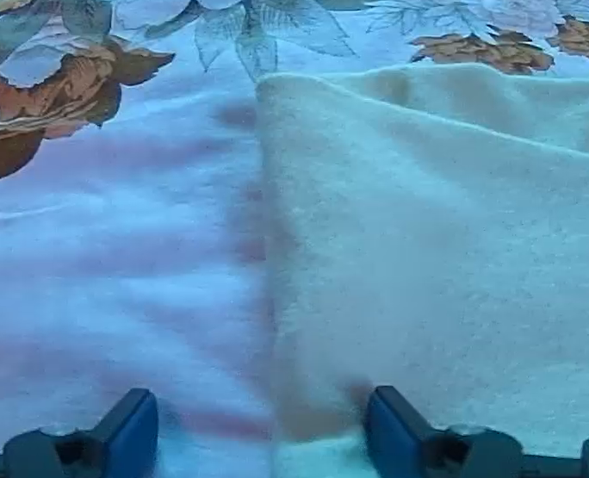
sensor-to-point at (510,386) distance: 146 mm
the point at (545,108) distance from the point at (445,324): 116 mm
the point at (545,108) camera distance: 227 mm
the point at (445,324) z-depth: 155 mm
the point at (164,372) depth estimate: 168 mm
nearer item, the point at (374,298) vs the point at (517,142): the point at (374,298)
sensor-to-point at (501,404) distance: 143 mm
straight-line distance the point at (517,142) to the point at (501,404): 89 mm
